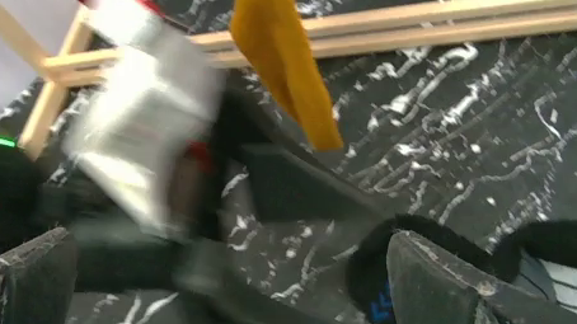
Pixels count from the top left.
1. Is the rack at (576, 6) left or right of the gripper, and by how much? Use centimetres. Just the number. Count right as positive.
+27.3
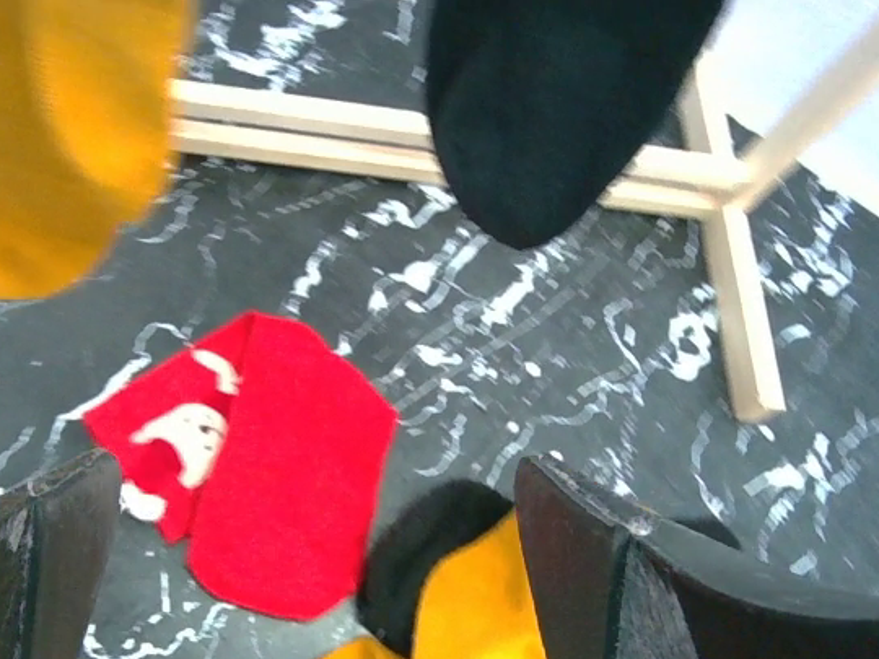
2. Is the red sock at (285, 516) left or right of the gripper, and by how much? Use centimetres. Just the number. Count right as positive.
-2.1
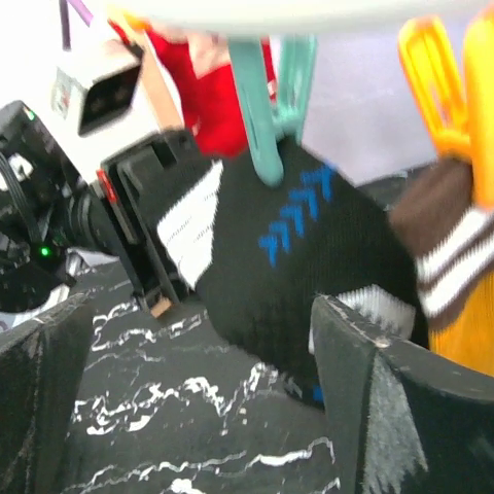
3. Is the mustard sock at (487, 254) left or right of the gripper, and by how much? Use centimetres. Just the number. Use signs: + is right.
+9.9
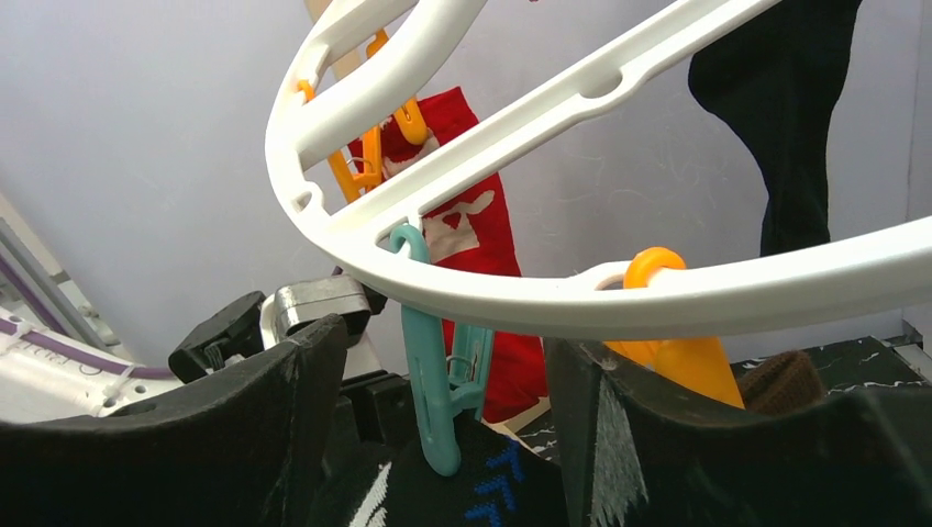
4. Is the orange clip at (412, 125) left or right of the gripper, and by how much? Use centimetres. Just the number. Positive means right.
-2.0
